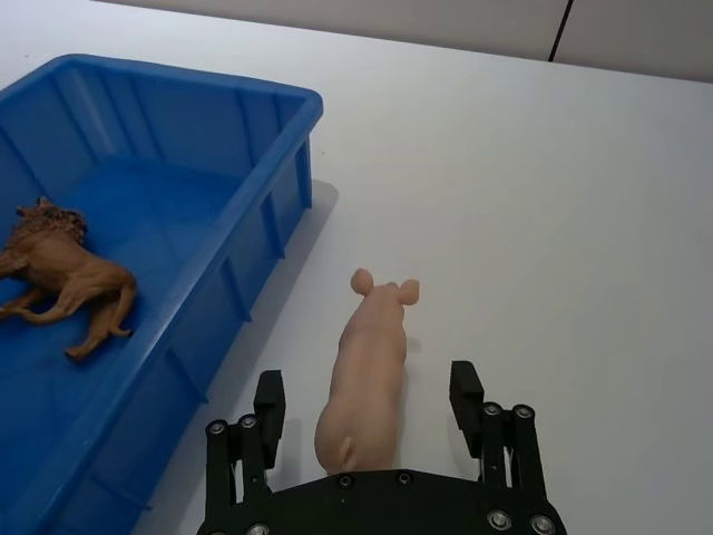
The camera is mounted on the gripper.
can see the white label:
N
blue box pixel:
x=202, y=81
